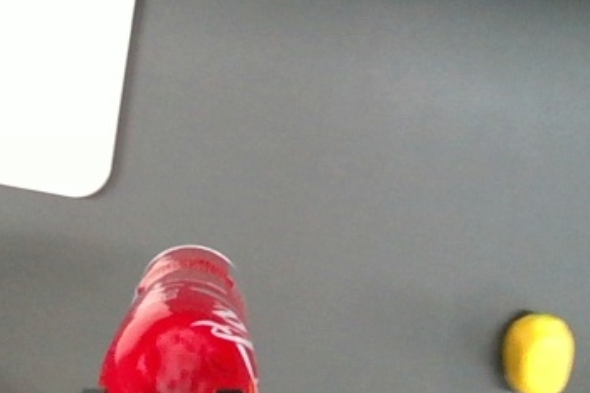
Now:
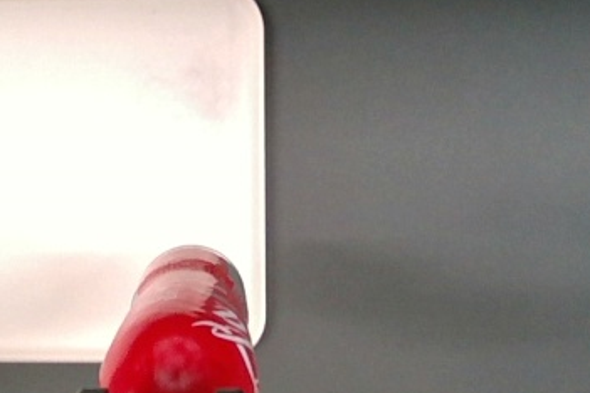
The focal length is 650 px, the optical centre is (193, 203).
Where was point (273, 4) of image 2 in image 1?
out of view
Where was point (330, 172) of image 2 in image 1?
[178, 66]
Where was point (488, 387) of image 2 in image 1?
[273, 256]
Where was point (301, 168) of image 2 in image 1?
[157, 60]
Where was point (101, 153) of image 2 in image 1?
[9, 20]
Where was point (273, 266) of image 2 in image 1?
[124, 131]
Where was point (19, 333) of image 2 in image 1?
out of view
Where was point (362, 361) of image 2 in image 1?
[180, 219]
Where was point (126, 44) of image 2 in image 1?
out of view
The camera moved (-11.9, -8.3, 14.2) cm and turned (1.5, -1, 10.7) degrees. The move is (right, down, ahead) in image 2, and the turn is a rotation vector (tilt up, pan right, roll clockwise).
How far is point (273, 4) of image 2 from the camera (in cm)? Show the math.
In image 1: out of view, so can't triangulate
Estimated depth ≈ 43.4 cm
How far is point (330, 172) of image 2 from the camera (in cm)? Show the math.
In image 1: (178, 66)
Lens distortion: small
With the camera's turn undone = (178, 66) rotated by (-1.5, 1, -10.7) degrees = (166, 88)
Disparity in x = 166 − 330 = -164 px
Pixels from centre = 166 − 193 = -27 px
Depth = (focal length × move right − pixels from centre × move ahead) ÷ disparity = (650 × (-11.9) − (-27) × 14.2) ÷ (-164) = (-7735 − (-383.4)) ÷ (-164) = -7351.6 ÷ (-164) = 44.8 cm
